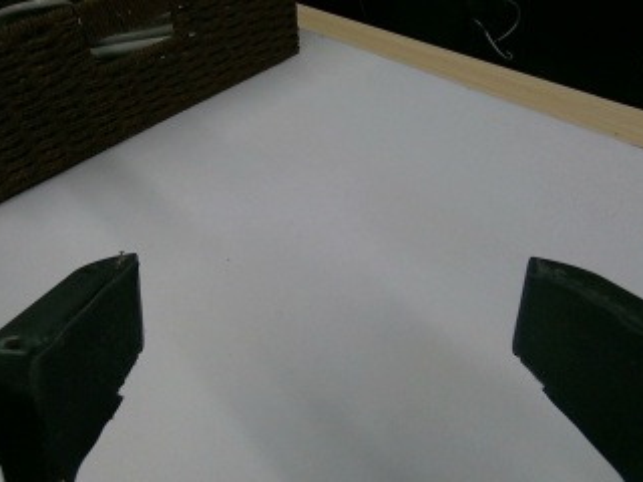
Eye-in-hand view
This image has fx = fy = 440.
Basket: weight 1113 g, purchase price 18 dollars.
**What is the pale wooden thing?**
It is a strip of wood along the edge of the white surface.

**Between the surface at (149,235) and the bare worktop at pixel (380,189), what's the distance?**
Around 17.9 centimetres.

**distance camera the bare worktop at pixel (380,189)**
Around 34.2 centimetres.

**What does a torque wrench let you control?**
How tightly a bolt is turned

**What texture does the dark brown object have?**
It has a woven, wicker-like texture.

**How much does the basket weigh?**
1113 g

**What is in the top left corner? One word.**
Basket

